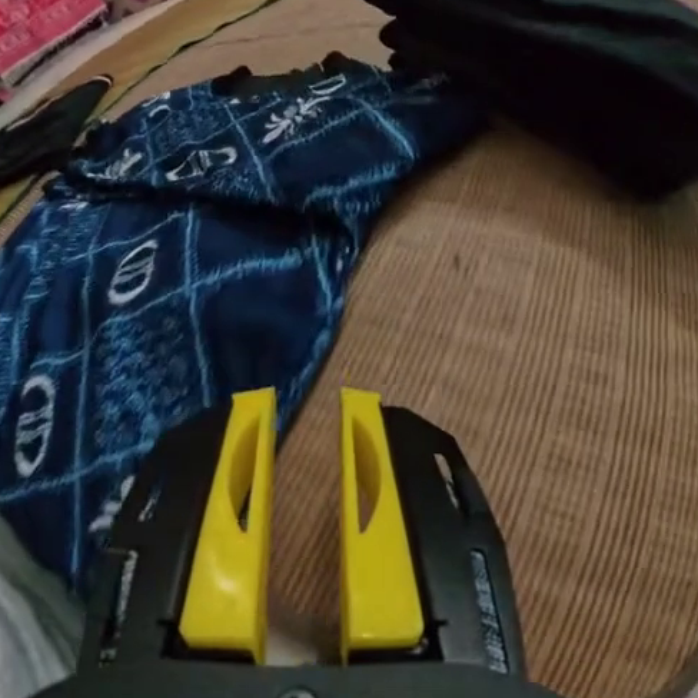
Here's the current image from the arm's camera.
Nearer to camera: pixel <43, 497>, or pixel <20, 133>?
Pixel <43, 497>
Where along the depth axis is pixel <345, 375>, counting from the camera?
23.6cm
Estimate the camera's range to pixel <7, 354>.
31.2cm
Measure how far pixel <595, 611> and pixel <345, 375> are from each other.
18.3cm
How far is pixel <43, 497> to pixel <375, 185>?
34.7cm
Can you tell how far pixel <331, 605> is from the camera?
16.8cm
